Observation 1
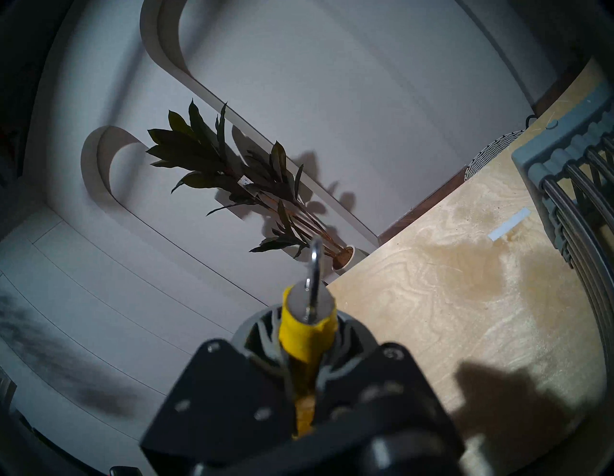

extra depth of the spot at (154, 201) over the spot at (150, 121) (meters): 0.5
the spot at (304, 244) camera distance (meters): 1.4
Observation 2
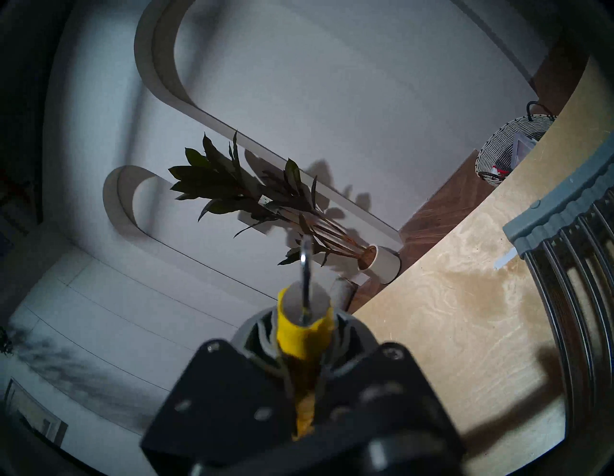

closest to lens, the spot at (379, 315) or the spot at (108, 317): spot at (379, 315)
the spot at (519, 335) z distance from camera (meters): 0.2
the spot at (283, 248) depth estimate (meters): 2.0
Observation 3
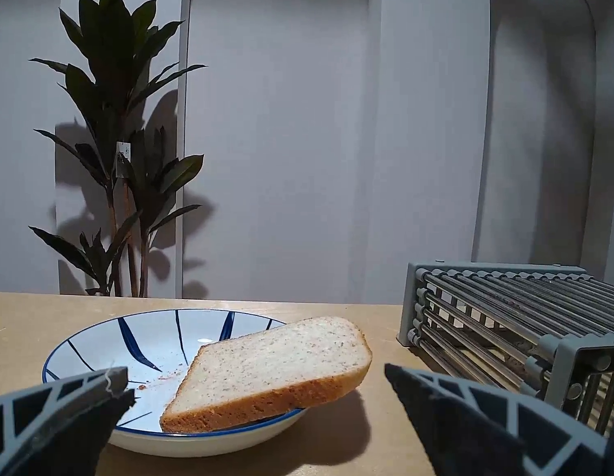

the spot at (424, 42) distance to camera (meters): 1.6
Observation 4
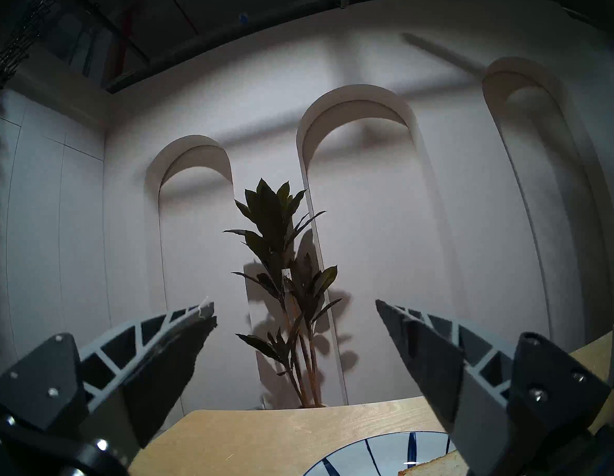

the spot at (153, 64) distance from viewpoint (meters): 1.9
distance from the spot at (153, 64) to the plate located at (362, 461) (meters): 2.9
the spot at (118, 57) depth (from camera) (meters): 2.7
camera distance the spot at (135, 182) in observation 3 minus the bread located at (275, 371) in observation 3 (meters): 1.2
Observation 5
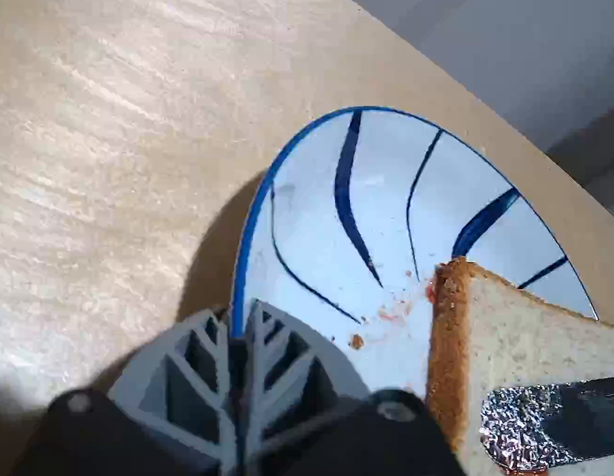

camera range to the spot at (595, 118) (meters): 1.9
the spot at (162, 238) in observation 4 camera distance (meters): 2.0
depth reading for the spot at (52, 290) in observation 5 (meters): 0.1
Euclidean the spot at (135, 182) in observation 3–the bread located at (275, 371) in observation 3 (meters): 1.3
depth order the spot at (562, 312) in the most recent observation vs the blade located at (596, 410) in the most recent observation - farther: spot at (562, 312) in the most recent observation
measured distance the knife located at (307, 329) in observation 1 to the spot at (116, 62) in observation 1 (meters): 1.9
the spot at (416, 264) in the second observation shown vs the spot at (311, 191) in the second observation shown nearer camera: spot at (416, 264) in the second observation shown
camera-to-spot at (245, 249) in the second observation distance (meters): 2.0
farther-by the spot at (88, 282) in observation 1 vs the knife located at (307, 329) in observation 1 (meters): 1.6
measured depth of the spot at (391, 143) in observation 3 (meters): 1.7
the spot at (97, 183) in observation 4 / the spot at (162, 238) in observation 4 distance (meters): 0.7
